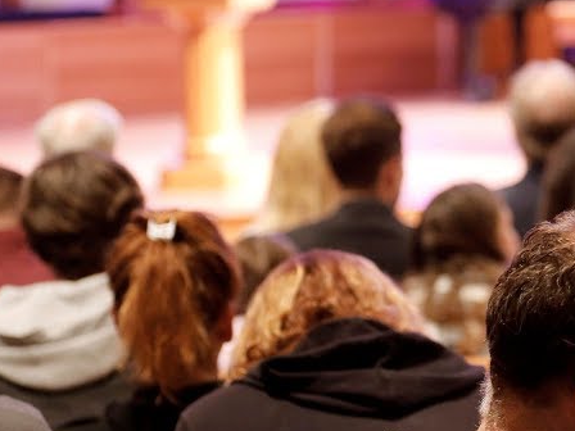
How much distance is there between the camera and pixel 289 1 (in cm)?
1454

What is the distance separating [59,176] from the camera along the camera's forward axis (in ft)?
12.9

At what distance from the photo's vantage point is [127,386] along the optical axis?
3.52 m

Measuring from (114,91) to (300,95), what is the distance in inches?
60.8

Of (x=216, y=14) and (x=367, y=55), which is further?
(x=367, y=55)

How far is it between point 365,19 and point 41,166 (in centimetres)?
1065

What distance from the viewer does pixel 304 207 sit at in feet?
17.9

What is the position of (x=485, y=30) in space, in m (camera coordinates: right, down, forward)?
(1.48, -1.39, 14.51)

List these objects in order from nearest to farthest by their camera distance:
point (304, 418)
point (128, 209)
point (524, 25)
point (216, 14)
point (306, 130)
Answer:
1. point (304, 418)
2. point (128, 209)
3. point (306, 130)
4. point (216, 14)
5. point (524, 25)

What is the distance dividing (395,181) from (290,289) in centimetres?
214

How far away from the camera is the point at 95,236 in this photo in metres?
3.89

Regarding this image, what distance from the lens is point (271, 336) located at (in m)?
3.04

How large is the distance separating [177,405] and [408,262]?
5.72ft

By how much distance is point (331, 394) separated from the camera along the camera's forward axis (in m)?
2.76

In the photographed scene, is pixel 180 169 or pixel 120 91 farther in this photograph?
pixel 120 91

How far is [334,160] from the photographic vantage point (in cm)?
510

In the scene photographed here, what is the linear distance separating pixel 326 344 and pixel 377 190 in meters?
2.35

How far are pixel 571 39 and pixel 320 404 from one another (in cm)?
621

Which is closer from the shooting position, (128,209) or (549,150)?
(128,209)

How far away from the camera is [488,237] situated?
4228mm

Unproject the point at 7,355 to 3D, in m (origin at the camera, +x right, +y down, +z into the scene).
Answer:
(-0.50, 0.25, 3.53)

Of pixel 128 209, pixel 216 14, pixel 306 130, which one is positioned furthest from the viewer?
pixel 216 14

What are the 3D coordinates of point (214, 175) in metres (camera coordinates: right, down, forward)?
(-0.32, -0.18, 8.70)
